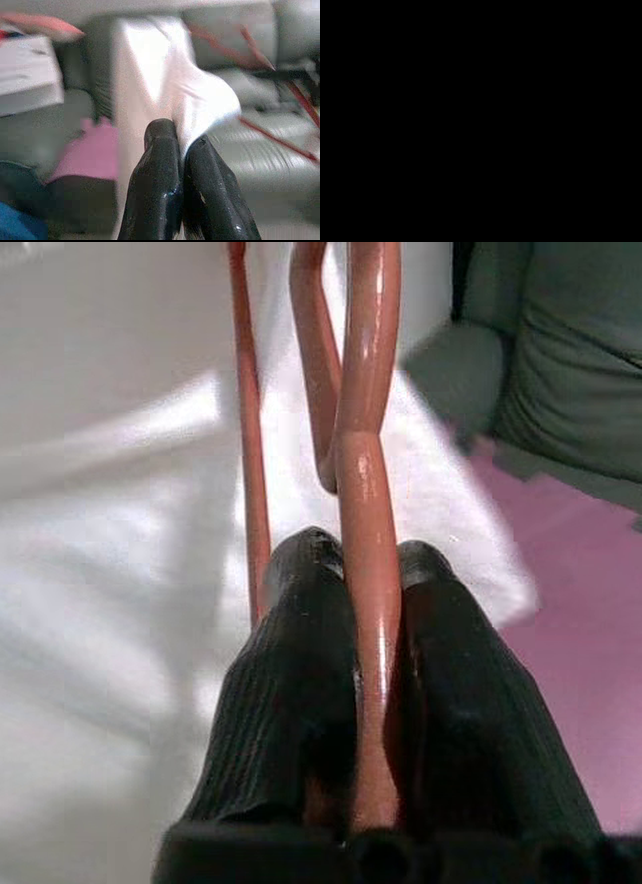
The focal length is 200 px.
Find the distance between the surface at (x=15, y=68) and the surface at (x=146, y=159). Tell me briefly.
Somewhere around 94.0cm.
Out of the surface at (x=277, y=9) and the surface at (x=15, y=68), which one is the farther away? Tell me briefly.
Probably the surface at (x=277, y=9).
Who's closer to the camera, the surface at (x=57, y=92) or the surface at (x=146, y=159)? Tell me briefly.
Closer: the surface at (x=146, y=159)
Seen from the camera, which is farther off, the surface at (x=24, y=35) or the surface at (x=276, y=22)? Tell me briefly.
The surface at (x=276, y=22), by depth.
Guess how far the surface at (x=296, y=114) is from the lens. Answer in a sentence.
The surface at (x=296, y=114) sits about 98.4cm away.
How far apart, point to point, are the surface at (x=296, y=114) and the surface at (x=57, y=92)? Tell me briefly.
Somewhere around 112.3cm.
